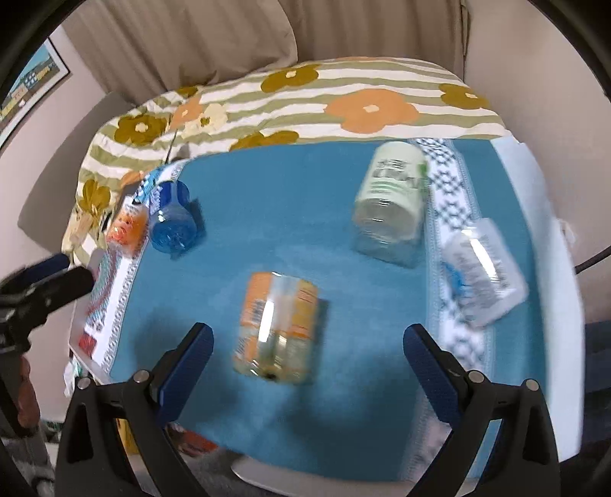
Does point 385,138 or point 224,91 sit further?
point 224,91

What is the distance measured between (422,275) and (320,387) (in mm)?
136

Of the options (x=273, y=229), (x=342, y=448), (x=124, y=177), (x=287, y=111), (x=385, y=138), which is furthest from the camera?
(x=124, y=177)

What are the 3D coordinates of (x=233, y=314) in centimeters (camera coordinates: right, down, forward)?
(-7.3, 5.5, 22.7)

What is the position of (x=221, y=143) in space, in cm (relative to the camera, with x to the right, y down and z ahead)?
(-29.1, -40.2, 69.8)

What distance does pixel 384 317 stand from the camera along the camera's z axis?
0.193 meters

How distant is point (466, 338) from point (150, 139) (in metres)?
1.343

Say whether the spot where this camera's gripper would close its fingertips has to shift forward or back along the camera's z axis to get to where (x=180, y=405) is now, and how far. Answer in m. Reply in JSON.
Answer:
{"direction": "back", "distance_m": 0.064}

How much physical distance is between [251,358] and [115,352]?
0.869 ft

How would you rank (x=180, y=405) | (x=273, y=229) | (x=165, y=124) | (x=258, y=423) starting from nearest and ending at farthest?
(x=180, y=405) < (x=258, y=423) < (x=273, y=229) < (x=165, y=124)

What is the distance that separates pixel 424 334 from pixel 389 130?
0.618 m

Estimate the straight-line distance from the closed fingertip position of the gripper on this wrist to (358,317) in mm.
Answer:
84

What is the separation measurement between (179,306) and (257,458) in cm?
19.0

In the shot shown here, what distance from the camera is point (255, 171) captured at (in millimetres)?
309

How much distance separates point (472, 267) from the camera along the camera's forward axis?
143 mm

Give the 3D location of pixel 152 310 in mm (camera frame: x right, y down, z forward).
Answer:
(-201, 66, 254)

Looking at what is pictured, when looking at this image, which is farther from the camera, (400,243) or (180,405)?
(400,243)

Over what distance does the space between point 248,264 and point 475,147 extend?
356 mm

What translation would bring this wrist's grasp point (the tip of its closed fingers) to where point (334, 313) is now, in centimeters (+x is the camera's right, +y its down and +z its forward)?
(2.4, 1.1, 7.6)

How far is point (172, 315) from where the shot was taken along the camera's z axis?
0.244 meters

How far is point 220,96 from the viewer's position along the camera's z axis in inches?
33.58

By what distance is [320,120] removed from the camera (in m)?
0.613

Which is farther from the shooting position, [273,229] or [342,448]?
[273,229]

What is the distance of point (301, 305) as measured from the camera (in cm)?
17.2

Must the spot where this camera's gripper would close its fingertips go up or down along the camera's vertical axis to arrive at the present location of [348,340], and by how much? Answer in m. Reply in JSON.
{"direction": "down", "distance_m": 0.033}

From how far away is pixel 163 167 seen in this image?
0.394m

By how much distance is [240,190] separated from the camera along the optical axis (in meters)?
0.300
